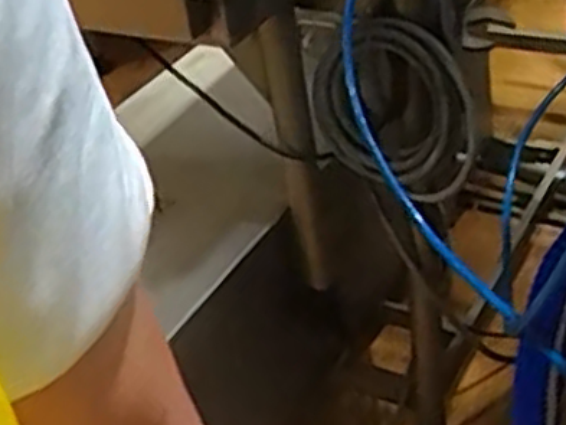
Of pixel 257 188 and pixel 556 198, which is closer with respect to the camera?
pixel 257 188

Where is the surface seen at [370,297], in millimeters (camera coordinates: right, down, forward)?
(167, 162, 1722)

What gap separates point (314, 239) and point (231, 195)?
13.7cm

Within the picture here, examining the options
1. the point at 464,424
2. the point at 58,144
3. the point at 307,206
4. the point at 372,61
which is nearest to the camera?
the point at 58,144

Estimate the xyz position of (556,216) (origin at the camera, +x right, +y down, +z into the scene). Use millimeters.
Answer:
(645, 10, 2117)

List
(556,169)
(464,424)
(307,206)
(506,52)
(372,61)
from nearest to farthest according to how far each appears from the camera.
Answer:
(372,61), (307,206), (464,424), (556,169), (506,52)

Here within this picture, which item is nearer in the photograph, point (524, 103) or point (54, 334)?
point (54, 334)

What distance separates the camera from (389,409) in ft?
5.315

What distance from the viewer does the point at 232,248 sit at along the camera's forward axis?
4.423ft

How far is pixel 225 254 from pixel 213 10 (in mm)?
454

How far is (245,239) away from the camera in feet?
4.391

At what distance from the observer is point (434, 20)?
1.139 metres

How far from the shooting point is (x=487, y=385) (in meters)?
1.764

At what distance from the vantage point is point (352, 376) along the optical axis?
1.567 metres

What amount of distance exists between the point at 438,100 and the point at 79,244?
89.2 cm

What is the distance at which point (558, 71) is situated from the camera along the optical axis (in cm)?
251.1

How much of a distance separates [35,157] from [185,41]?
0.791 metres

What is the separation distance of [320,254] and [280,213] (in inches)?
3.46

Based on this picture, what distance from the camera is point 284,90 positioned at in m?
1.203

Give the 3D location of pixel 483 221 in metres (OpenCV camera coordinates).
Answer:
(0.459, 0.020, 2.068)

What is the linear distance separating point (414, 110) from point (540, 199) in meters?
1.107

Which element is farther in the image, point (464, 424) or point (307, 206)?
point (464, 424)

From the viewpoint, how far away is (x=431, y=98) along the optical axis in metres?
1.120
